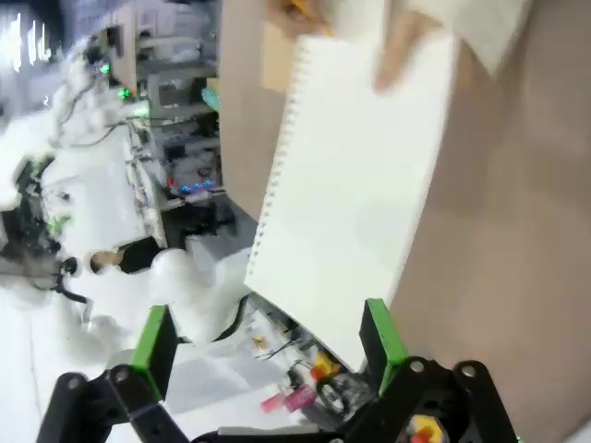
**So is pixel column 286, row 326 further from the camera than 190cm, would you say? Yes or no?**
no

**How far is pixel column 190, row 330 from me, looking through this camera? Roughly is fine.**
71cm

**How far into the scene is pixel column 481, row 267, counting from the camera? Roughly is fine.**
34cm

**What's the straight distance from pixel column 302, row 349 over to pixel column 467, row 226? Roughly is fine.**
84cm

**Find the difference in distance from the camera, pixel column 302, row 349 versus pixel column 467, row 226. Roughly is fine.**
71cm

